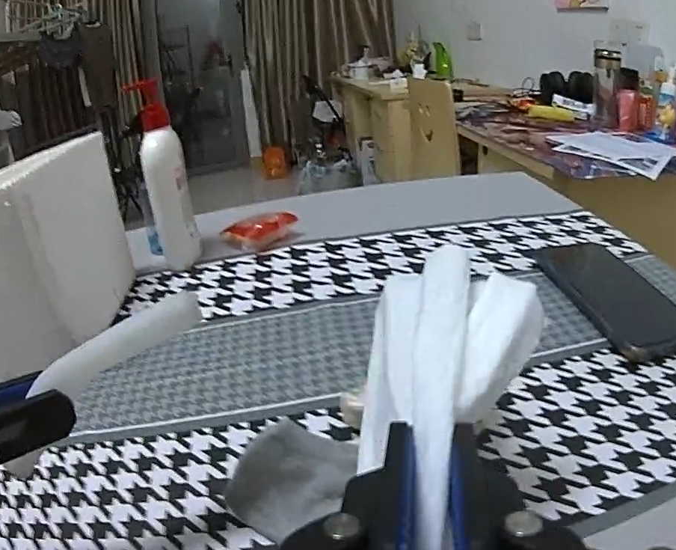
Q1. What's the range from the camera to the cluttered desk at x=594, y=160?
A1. 698 mm

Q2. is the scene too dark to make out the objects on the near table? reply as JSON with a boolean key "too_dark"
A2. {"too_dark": false}

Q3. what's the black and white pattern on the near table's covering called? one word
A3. Houndstooth

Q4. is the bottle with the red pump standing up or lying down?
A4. It's standing upright on the table.

